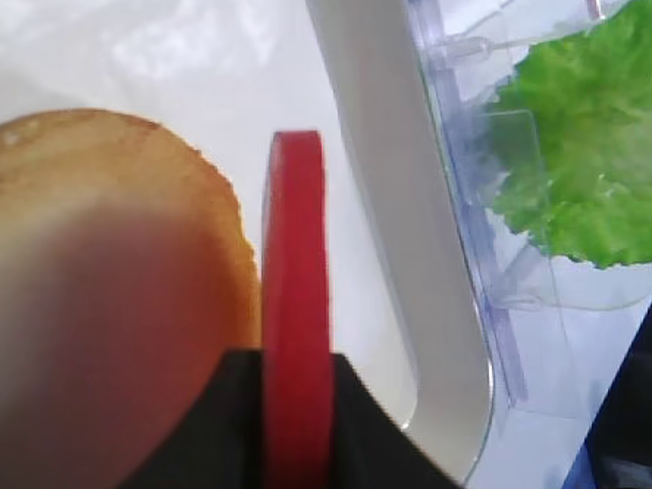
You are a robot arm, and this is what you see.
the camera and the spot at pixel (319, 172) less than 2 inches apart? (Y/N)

N.

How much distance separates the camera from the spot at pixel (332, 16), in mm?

206 millimetres.

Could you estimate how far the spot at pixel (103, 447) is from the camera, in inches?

5.4 inches.

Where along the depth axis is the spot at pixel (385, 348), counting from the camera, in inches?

9.6 inches.

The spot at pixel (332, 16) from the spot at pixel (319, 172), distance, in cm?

11.6 centimetres.

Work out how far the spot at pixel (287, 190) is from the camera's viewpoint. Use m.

0.101 metres.

